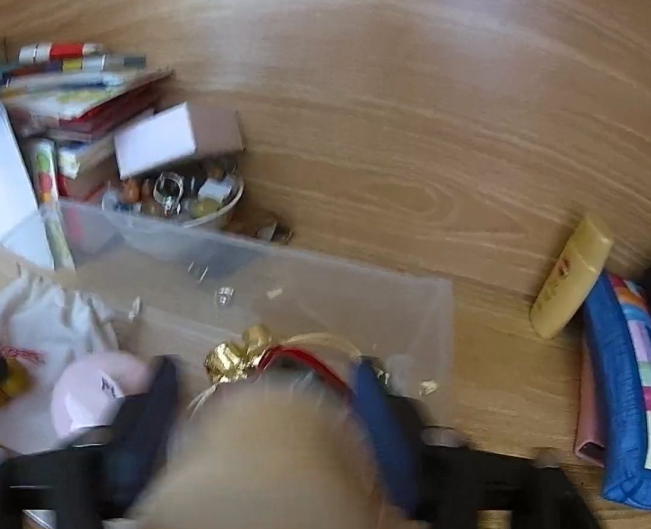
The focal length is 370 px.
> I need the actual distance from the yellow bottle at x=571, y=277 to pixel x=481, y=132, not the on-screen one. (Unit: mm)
123
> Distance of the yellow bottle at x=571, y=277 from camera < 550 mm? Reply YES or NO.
YES
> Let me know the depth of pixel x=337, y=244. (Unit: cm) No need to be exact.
32
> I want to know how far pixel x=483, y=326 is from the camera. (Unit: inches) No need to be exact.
11
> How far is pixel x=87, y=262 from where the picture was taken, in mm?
228
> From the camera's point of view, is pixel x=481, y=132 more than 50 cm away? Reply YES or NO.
NO
